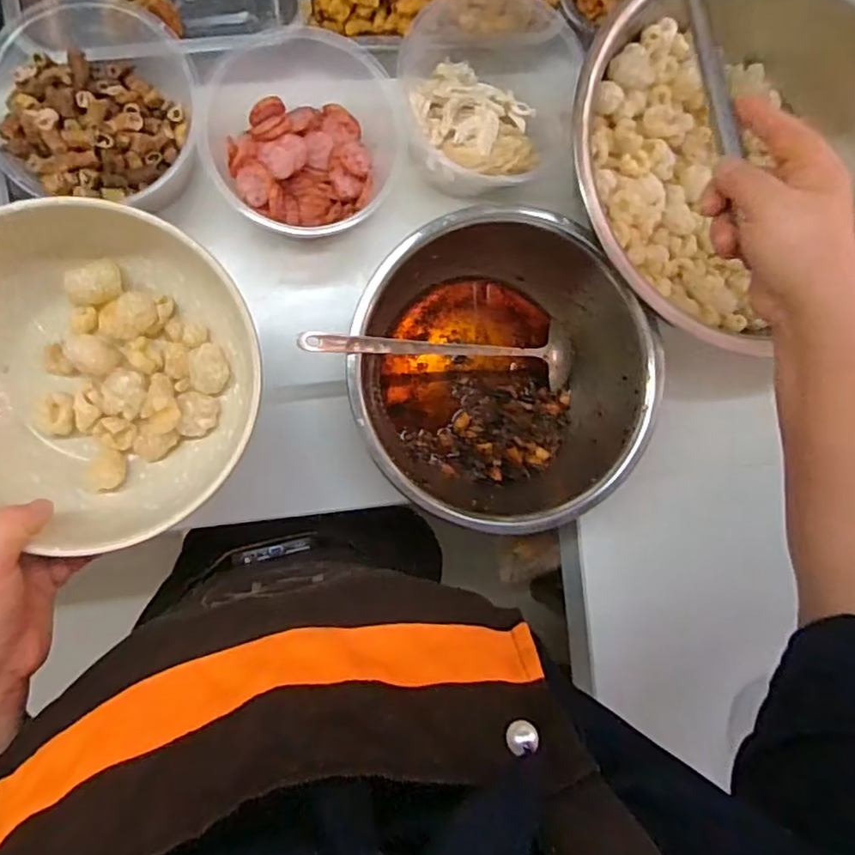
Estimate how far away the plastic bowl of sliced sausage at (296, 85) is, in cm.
54.5
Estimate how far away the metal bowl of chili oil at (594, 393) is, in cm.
56.8
